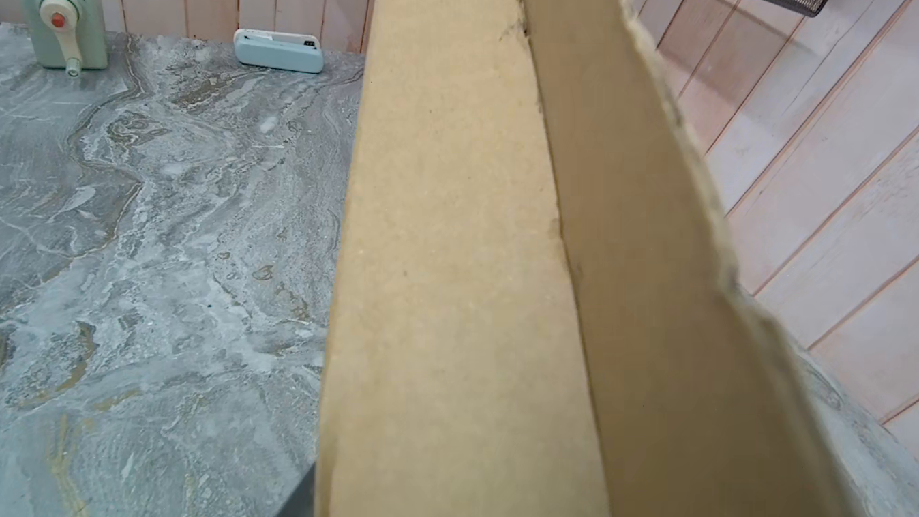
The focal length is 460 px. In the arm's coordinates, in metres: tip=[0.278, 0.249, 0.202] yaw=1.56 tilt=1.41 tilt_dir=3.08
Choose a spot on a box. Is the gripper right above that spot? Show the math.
Box: at (577, 458)
Going straight down, the gripper lands at: (456, 464)
Error right in the image ≈ 0.009 m
Error up in the image ≈ -0.012 m
Image right, in the arm's axes = (cos(yaw), sin(yaw)) = (cos(1.56), sin(1.56)) = (0.011, 1.000)
Image up, in the arm's axes = (-sin(yaw), cos(yaw)) = (-1.000, 0.011)
Move = error right · image right + error up · image up = 0.009 · (0.011, 1.000) + (-0.012) · (-1.000, 0.011) = (0.012, 0.009) m
Goal = tip + move = (0.278, 0.249) + (0.012, 0.009) = (0.290, 0.258) m
Length of the move = √(0.012² + 0.009²) = 0.015 m
Lined up (within 0.02 m)? 0.015 < 0.02, so yes
